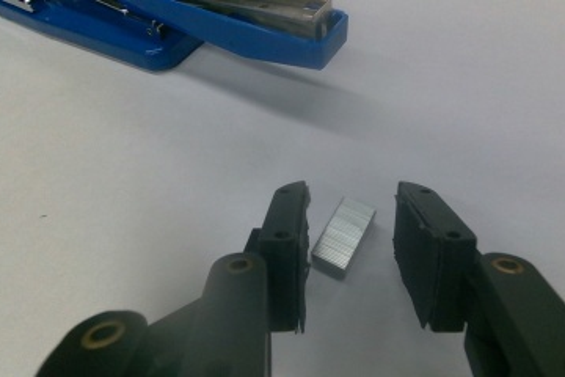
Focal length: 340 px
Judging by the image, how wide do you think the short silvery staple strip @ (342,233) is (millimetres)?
12 millimetres
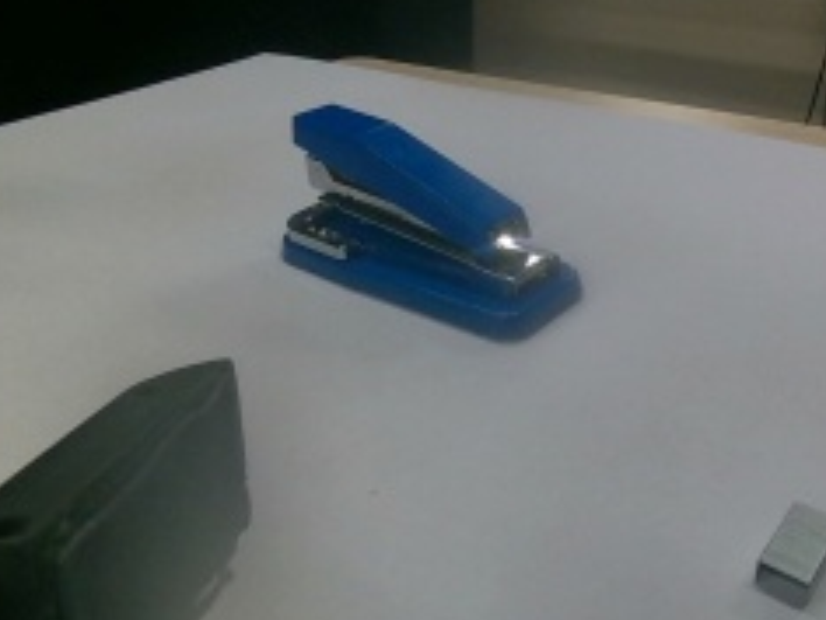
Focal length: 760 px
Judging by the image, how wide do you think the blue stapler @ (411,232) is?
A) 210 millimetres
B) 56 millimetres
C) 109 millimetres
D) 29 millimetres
B
